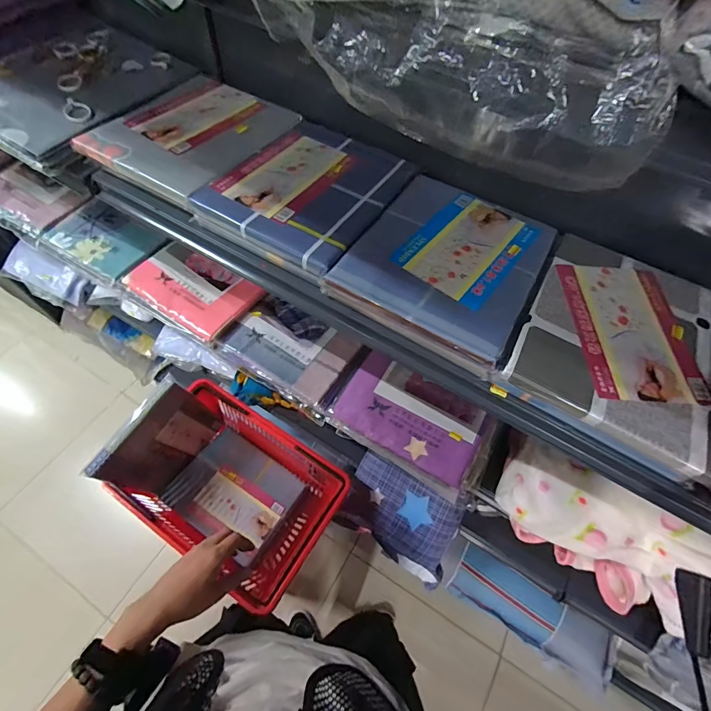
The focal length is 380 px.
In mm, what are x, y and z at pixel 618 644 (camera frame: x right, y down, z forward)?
(718, 787, 1033)

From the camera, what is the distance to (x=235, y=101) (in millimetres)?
694

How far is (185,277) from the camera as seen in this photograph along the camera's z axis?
867 mm

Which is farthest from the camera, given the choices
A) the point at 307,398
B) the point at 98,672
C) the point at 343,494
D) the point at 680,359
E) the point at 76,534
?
the point at 76,534

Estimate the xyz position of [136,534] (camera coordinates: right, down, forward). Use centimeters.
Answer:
(-105.2, 86.2, 182.2)

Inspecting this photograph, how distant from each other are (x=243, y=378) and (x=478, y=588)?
932 mm

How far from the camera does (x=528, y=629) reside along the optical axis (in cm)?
105.9

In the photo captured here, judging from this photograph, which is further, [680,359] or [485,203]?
[485,203]

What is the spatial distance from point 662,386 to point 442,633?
1270 mm

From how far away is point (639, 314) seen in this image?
1.606ft

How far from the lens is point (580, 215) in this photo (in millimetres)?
566

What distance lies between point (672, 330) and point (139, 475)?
40.90 inches

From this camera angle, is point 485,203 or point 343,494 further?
point 343,494

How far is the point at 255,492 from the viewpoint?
3.217ft

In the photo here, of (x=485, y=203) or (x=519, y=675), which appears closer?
(x=485, y=203)

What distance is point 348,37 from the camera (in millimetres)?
228

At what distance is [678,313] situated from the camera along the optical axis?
1.625 ft

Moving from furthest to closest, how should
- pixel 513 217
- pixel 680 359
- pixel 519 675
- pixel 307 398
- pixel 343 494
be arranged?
pixel 519 675 > pixel 343 494 > pixel 307 398 > pixel 513 217 > pixel 680 359

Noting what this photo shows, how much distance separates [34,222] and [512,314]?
1.174 m

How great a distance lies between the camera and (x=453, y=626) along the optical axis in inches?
51.57

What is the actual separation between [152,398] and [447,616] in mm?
1222

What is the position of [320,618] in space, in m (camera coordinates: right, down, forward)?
(-0.121, 0.916, 1.318)

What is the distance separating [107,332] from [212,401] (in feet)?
3.076
